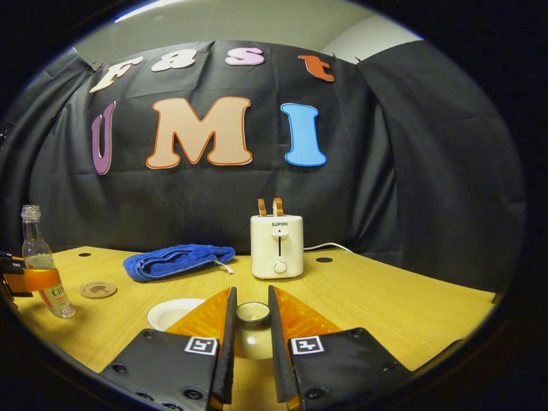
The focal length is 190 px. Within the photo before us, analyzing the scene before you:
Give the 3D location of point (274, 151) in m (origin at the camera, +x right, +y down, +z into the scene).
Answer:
(0.004, -0.227, 0.654)

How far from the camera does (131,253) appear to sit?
52.6 centimetres

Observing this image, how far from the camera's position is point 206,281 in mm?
392

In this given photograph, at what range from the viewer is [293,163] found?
26.42 inches

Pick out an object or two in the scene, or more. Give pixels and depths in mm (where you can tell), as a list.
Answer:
- lid (252,311): 110 mm
- toaster (277,245): 421 mm
- coaster (97,290)
- blue towel (177,260): 446 mm

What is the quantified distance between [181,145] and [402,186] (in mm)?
955

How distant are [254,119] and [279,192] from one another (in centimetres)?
33.7

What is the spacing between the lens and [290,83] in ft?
2.215

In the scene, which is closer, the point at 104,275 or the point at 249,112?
the point at 104,275

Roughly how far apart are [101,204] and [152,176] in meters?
0.275

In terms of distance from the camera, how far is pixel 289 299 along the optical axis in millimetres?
120

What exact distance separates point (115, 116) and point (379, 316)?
1.074 m

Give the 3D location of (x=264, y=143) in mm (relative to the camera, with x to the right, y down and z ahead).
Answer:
(-30, -260, 644)

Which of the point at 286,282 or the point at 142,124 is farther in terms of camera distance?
the point at 142,124

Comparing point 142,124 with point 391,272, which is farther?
point 142,124

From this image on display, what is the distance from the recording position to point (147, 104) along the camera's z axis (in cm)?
50.4

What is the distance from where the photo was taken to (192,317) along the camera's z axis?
0.283 ft

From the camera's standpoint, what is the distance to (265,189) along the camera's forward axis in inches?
25.93
